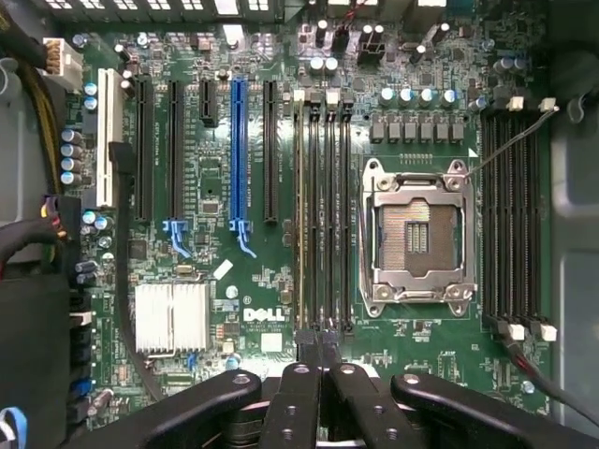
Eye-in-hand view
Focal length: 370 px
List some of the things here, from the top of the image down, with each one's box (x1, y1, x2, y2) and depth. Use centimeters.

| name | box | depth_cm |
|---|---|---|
| green computer motherboard | [82, 10, 548, 427] | 24.3 |
| black cable | [17, 67, 62, 195] | 23.5 |
| black cable | [109, 142, 165, 401] | 22.2 |
| black cable | [0, 217, 59, 267] | 17.6 |
| silver metal heatsink | [135, 283, 210, 354] | 23.3 |
| black cable | [504, 339, 599, 427] | 20.1 |

